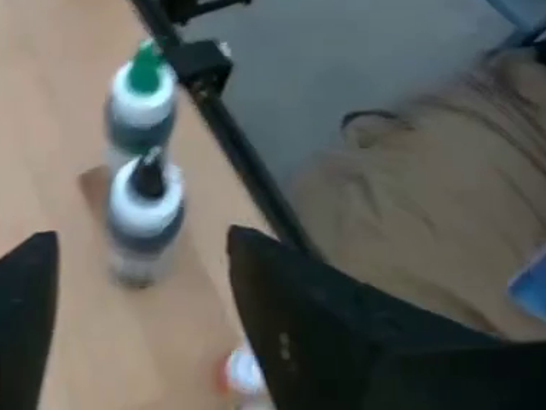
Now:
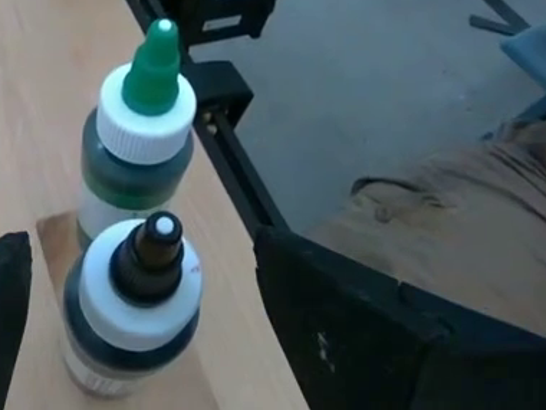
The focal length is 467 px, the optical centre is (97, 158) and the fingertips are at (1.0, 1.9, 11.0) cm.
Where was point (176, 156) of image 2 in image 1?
[164, 120]
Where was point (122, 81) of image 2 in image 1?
[125, 80]
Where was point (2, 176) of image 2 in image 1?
[48, 147]
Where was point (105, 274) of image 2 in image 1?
[127, 194]
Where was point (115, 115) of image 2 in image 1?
[123, 101]
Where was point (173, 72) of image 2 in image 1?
[156, 71]
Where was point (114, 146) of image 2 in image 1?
[124, 118]
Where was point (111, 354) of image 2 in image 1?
[135, 241]
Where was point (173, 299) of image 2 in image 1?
[166, 198]
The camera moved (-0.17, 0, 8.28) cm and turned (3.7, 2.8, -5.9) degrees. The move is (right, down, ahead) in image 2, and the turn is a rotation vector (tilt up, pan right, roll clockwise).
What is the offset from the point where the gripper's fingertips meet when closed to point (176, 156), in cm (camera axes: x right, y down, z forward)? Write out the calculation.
In image 1: (164, 120)
Lens distortion: small
Corrected for the turn = (164, 120) rotated by (-3.7, -2.8, 5.9) degrees = (143, 156)
Shift in x = 143 - 176 = -33 px
Pixels from centre = 143 - 97 = 46 px
Depth = (focal length * move right - pixels from centre * move ahead) / shift = (467 * (-0.17) - 46 * 8.28) / (-33) = (-79.39 - 380.88) / (-33) = -460.27 / (-33) = 13.9 cm
Right of the camera = (x - centre x) * depth / focal length = (176 - 97) * 13.9 / 467 = 2.4 cm
Down from the camera = (y - centre y) * depth / focal length = (156 - 158) * 13.9 / 467 = -0.1 cm
Offset = (right, down, depth) - fingertips = (2.4, -0.1, 13.9) - (1.0, 1.9, 11.0) = (1.4, -2.0, 2.9) cm
Between the fingers? no
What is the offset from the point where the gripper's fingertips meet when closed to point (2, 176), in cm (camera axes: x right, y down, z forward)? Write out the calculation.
In image 1: (48, 147)
Lens distortion: small
Corrected for the turn = (48, 147) rotated by (-3.7, -2.8, 5.9) degrees = (25, 171)
Shift in x = 25 - 2 = 23 px
Pixels from centre = 25 - 97 = -72 px
Depth = (focal length * move right - pixels from centre * move ahead) / shift = (467 * (-0.17) - (-72) * 8.28) / 23 = (-79.39 - (-596.16)) / 23 = 516.77 / 23 = 22.5 cm
Right of the camera = (x - centre x) * depth / focal length = (2 - 97) * 22.5 / 467 = -4.6 cm
Down from the camera = (y - centre y) * depth / focal length = (176 - 158) * 22.5 / 467 = 0.9 cm
Offset = (right, down, depth) - fingertips = (-4.6, 0.9, 22.5) - (1.0, 1.9, 11.0) = (-5.6, -1.0, 11.5) cm
Between the fingers? no
